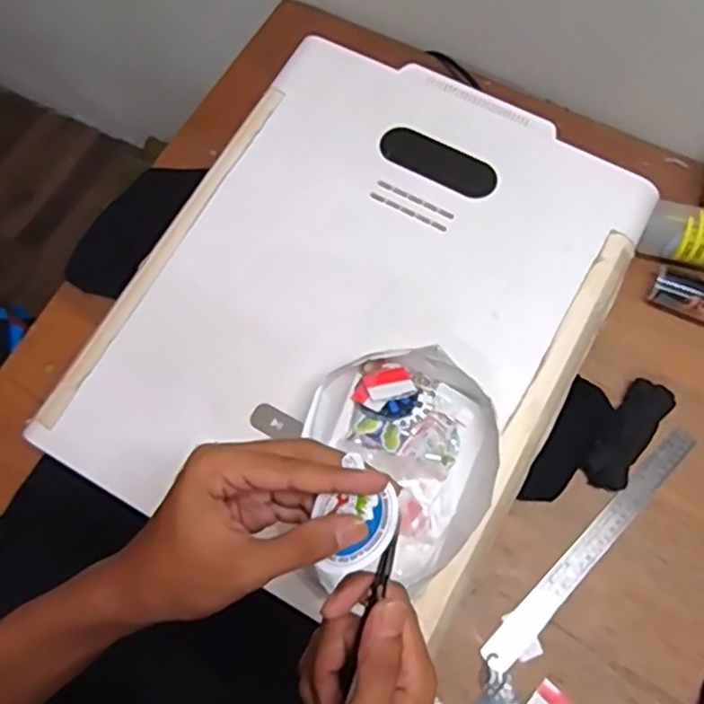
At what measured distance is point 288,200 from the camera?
658 mm

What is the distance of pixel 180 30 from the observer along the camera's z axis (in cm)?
180.1

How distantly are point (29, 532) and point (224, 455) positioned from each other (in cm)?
47.3

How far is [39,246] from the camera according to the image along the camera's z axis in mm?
1813

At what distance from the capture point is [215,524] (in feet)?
1.12

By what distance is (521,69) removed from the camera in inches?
36.91

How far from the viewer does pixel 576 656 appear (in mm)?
675

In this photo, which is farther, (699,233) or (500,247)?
(699,233)

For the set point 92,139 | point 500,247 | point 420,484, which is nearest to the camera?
point 420,484

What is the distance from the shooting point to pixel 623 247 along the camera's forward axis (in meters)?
0.63

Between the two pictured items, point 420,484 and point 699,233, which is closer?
point 420,484

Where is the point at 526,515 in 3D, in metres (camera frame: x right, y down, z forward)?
(0.189, 0.177, 0.725)

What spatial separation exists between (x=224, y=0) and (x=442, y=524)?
1653mm

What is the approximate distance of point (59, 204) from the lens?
182.6cm

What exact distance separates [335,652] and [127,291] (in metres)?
0.41

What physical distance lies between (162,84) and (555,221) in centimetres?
164.4

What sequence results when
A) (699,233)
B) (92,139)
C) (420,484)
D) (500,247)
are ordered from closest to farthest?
(420,484), (500,247), (699,233), (92,139)

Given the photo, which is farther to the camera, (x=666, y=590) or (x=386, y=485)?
(x=666, y=590)

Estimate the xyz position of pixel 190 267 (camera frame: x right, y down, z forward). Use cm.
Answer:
(-15.5, -8.2, 64.4)

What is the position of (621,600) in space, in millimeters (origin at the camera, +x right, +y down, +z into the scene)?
(278, 256, 690)

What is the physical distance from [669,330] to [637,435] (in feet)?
0.51

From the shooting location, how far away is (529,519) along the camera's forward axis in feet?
2.38

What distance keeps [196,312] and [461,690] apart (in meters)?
0.45
